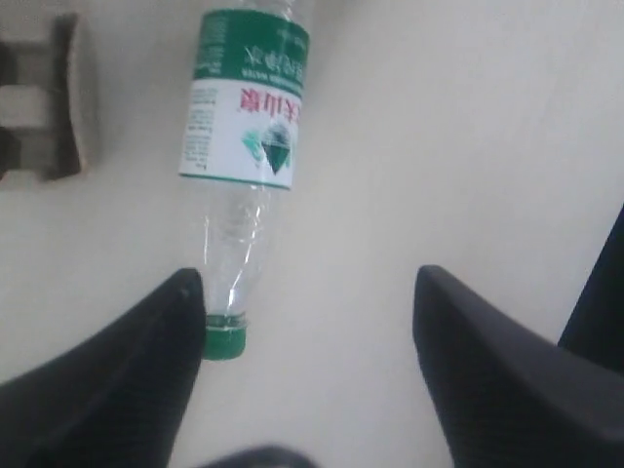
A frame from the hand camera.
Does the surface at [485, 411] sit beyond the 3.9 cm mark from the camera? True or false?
True.
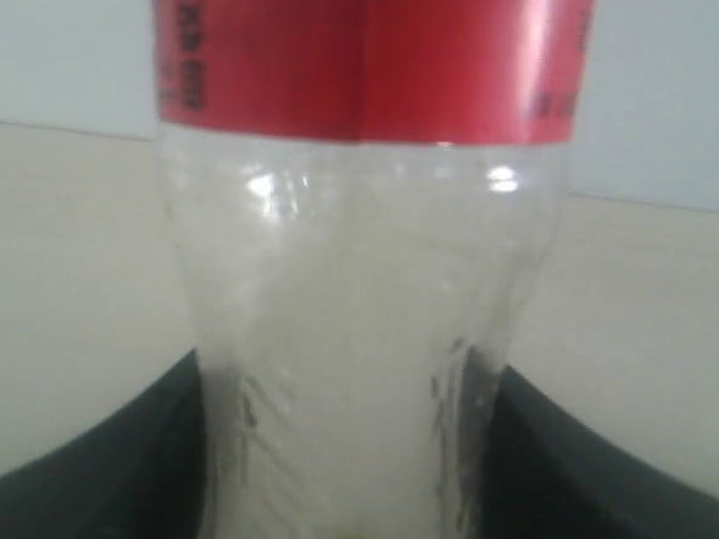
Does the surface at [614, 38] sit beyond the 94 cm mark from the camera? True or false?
False.
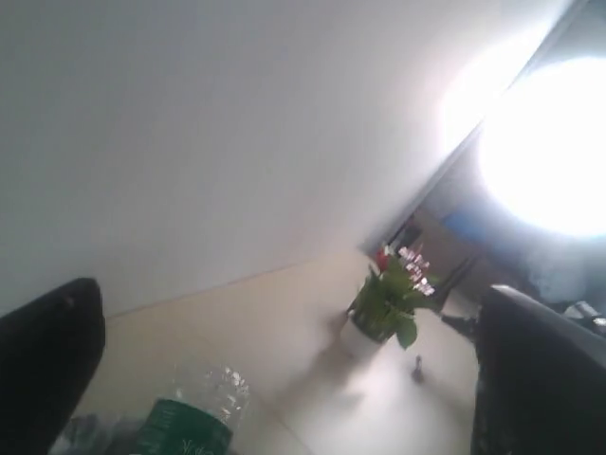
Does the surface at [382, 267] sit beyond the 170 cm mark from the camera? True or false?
False.
